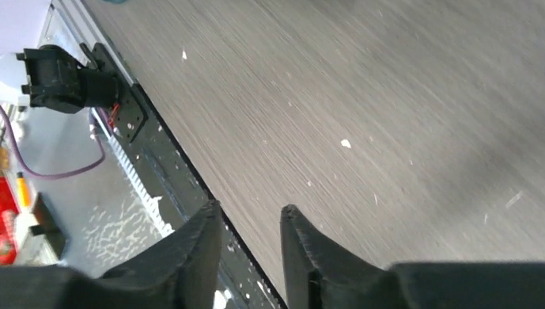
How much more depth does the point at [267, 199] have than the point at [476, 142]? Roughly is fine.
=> Approx. 125 millimetres
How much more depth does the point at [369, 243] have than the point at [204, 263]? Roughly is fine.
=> Approx. 274 millimetres
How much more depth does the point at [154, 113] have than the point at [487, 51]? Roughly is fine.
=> Approx. 249 millimetres
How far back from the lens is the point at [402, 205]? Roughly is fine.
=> Approx. 339 millimetres
